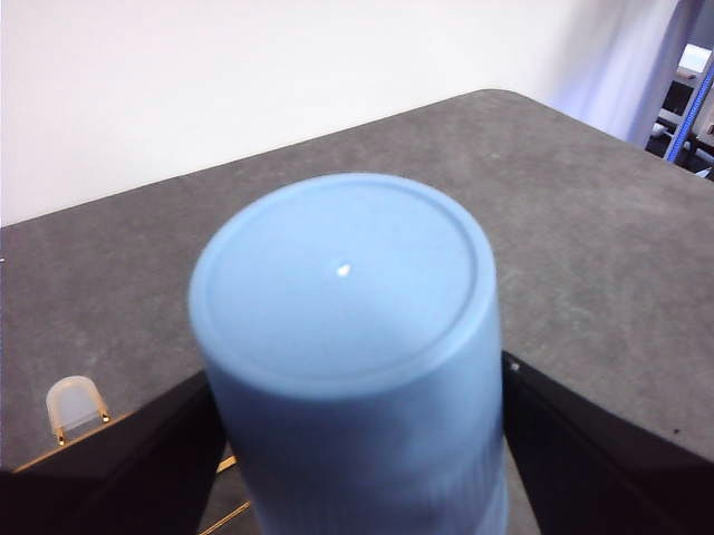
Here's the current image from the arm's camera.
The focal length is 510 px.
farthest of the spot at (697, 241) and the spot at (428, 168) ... spot at (428, 168)
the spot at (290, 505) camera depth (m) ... 0.09
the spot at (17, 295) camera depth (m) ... 0.46
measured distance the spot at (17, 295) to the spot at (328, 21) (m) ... 0.45
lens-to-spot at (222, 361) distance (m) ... 0.08
